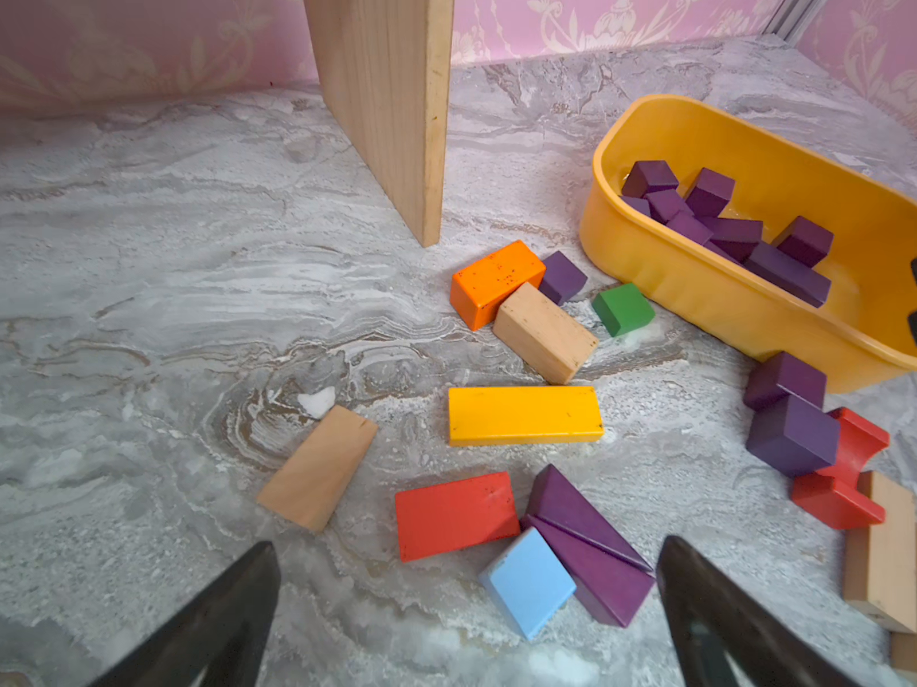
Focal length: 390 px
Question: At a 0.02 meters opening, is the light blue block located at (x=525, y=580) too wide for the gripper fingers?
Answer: yes

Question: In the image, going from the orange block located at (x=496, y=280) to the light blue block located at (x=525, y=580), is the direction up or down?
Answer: down

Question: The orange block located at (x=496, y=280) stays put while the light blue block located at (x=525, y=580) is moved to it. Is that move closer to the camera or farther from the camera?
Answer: farther

